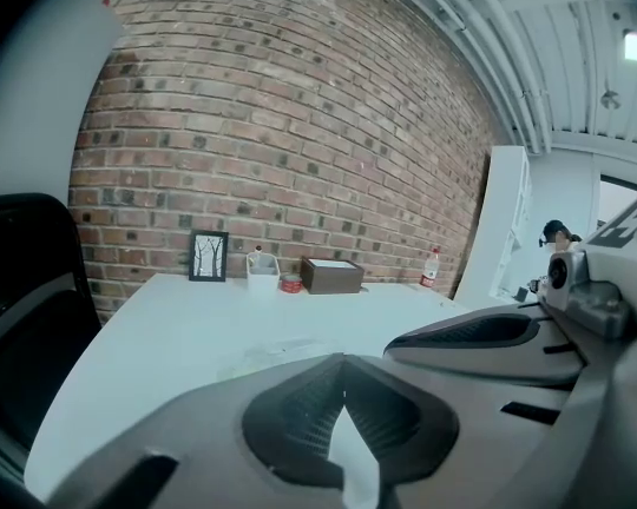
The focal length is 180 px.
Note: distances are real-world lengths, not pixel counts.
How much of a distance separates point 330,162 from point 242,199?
0.32 metres

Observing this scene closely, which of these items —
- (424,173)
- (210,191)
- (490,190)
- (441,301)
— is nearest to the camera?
(210,191)

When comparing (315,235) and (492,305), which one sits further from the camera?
(492,305)

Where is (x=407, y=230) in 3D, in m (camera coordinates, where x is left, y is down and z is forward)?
(-0.442, -0.127, 0.820)

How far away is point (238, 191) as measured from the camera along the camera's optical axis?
0.52 m

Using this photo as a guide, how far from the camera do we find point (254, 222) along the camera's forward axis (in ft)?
1.84

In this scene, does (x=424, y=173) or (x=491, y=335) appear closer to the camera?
(x=491, y=335)

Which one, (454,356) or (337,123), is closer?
(454,356)

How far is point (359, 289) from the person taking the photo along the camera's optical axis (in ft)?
2.07

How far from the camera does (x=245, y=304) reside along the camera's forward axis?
1.425 ft

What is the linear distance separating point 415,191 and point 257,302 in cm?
83.7

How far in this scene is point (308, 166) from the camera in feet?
1.89

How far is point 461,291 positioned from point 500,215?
64.4 cm

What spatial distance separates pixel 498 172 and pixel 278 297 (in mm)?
1654

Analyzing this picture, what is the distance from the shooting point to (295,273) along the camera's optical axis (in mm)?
661

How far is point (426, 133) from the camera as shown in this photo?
0.71 meters

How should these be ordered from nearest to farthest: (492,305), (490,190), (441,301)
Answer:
1. (441,301)
2. (492,305)
3. (490,190)

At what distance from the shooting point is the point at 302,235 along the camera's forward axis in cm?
63.3

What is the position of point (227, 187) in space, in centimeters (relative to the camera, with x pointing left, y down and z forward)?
(27.6, -20.1, 50.3)

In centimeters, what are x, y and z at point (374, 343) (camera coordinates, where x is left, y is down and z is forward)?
(-12.4, 20.3, 36.1)

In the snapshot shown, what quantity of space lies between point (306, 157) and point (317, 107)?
0.19m

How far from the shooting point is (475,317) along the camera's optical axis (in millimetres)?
92

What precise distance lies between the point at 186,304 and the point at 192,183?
1.114 ft
